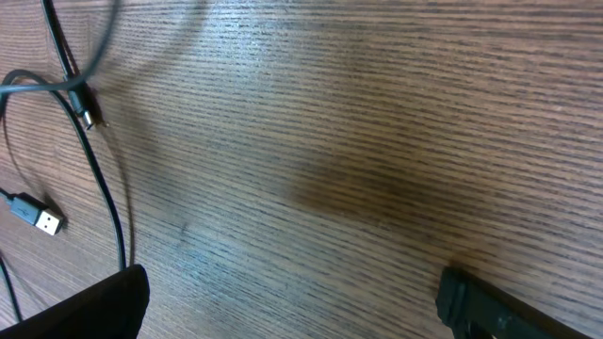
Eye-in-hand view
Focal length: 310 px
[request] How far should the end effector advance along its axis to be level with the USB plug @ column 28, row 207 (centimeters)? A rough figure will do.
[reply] Roughly 8 centimeters
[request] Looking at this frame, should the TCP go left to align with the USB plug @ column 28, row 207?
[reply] Yes
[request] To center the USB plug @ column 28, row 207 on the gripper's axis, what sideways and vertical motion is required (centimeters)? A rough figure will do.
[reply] Left 16 centimeters, down 3 centimeters
